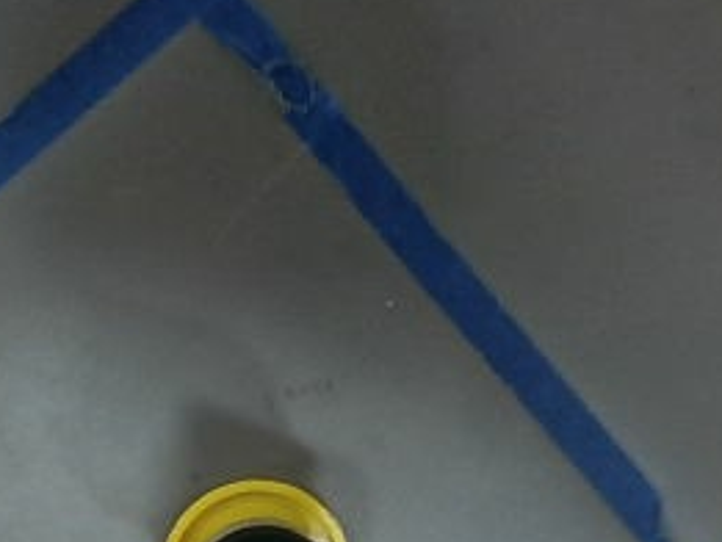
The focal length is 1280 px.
Q1. Estimate depth: point x=668, y=319. Report lengths in mm. Use a full sentence.
A1. Point x=668, y=319 has a depth from the camera of 275 millimeters.

Q2. Point x=612, y=291: more than 400 millimeters from the lens or not?
A2. Nope.

Q3. What's the as-the-crow-flies distance from point x=488, y=142 to point x=668, y=319? Report lengths in mm. Use a full sentence.
A3. The direct distance between point x=488, y=142 and point x=668, y=319 works out to 53 millimeters.

